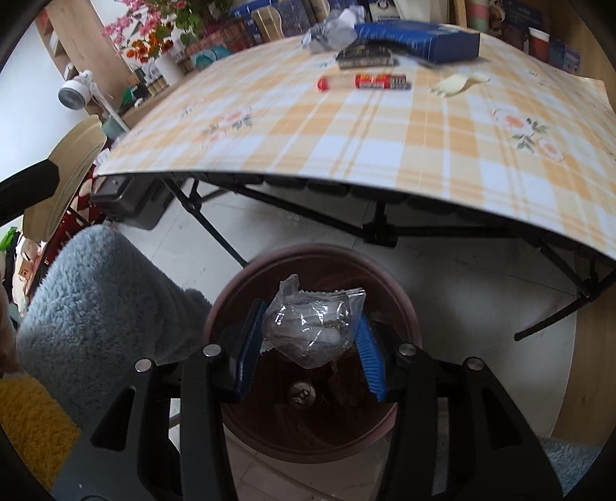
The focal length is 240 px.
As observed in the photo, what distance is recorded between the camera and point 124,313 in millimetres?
200

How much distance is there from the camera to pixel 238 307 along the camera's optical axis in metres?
0.312

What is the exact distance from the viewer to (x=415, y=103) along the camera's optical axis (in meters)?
0.151

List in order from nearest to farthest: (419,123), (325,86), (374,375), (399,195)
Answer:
(374,375) → (399,195) → (419,123) → (325,86)

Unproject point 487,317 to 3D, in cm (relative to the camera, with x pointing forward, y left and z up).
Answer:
(45.2, -45.2, -17.7)

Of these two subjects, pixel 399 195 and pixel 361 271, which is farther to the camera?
pixel 361 271

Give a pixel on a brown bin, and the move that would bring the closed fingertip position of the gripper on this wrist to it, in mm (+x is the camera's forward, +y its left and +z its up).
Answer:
(308, 385), offset (224, 1, -199)

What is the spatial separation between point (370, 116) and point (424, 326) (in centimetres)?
51.0

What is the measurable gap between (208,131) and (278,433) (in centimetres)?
35.7

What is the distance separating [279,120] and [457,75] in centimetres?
18.5

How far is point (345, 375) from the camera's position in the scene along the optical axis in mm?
346

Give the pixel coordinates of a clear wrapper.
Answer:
(312, 328)

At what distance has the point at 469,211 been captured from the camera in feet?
0.326

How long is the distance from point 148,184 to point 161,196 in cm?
10.1

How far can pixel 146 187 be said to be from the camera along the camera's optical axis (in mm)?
914

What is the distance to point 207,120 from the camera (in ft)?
0.783

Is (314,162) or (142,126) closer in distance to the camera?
(314,162)

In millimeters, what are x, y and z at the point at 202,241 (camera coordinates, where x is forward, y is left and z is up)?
(841, 403, 21)

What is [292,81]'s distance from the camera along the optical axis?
233 millimetres
